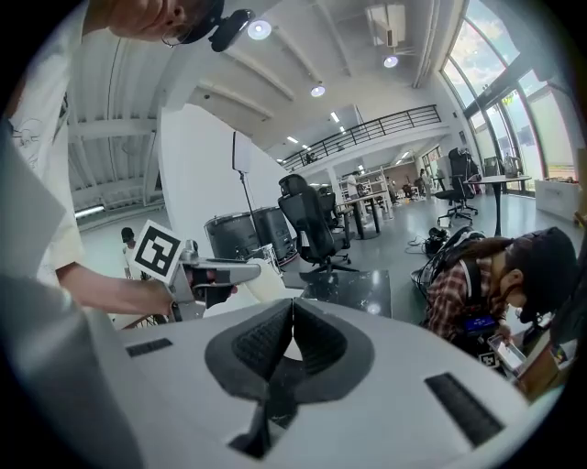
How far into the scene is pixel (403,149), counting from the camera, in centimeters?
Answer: Its depth is about 408.0 cm.
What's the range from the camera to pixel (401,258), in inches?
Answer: I'd say 54.1 in.
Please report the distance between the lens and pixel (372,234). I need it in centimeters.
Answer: Maybe 245.7 cm.
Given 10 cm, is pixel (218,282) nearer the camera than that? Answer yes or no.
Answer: No
